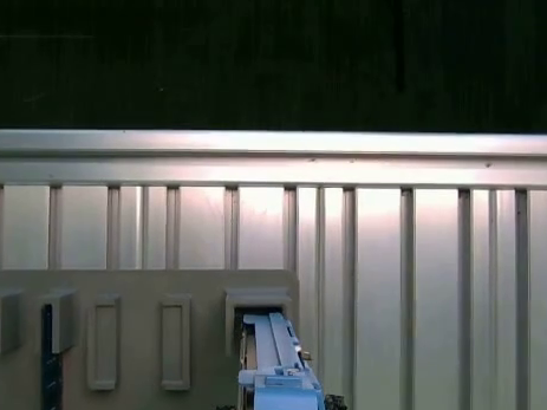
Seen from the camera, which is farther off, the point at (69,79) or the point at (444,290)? The point at (69,79)
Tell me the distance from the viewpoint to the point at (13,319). 28.3 cm
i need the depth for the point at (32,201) 30.4 cm
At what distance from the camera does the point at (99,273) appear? 29.6 cm
